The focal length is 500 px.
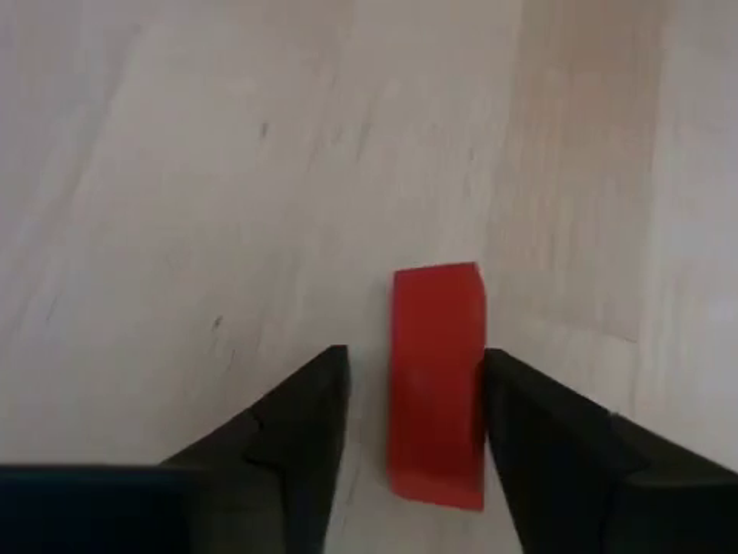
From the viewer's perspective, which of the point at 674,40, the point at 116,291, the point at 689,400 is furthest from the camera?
the point at 674,40

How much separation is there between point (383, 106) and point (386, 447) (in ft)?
0.269

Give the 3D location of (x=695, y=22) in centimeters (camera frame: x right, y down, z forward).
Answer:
(10.4, -8.1, 15.8)

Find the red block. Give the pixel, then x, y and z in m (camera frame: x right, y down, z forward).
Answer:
(437, 382), at (0.014, 0.022, 0.102)

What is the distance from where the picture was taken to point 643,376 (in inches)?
4.96

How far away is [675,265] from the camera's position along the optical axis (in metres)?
0.136

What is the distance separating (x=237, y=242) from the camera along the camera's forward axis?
11.0cm

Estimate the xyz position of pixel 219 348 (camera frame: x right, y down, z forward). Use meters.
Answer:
(-0.032, 0.015, 0.105)

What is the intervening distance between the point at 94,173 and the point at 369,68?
0.070 m

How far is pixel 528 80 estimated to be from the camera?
0.453ft

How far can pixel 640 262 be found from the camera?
5.25 inches

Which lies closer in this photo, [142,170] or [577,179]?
[142,170]

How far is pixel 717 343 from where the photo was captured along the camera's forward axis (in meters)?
0.133

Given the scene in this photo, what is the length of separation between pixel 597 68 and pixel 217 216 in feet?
0.379

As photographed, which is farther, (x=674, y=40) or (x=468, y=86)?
(x=674, y=40)

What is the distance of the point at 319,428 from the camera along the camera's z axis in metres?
0.073

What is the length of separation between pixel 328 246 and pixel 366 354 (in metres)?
0.026

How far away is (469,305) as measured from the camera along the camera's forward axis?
0.346ft
